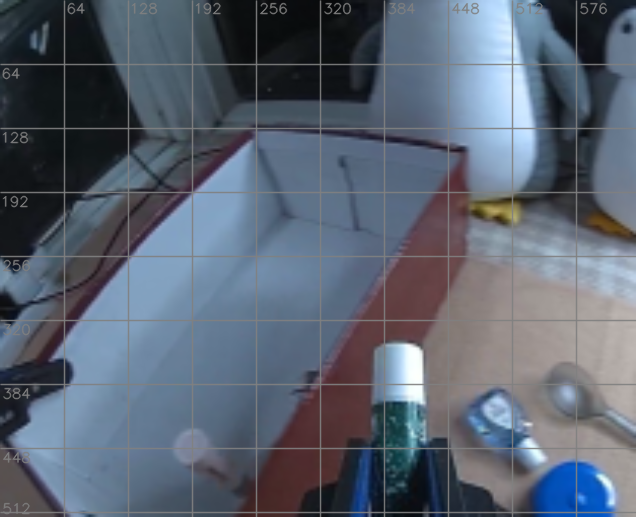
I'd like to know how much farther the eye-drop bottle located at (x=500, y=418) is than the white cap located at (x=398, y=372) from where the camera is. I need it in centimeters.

9.9 centimetres

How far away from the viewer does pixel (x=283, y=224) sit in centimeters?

42.1 centimetres

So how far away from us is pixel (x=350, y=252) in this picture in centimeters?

37.2 centimetres

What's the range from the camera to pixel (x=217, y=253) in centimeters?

36.8 centimetres

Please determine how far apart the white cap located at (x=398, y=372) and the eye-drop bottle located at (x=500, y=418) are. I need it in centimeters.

14.0 centimetres

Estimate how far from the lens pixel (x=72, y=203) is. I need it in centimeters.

54.9 centimetres

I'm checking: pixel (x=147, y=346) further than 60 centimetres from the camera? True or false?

False

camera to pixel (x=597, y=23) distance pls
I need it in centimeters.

30.7 centimetres

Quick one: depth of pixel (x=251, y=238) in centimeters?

40.2 centimetres

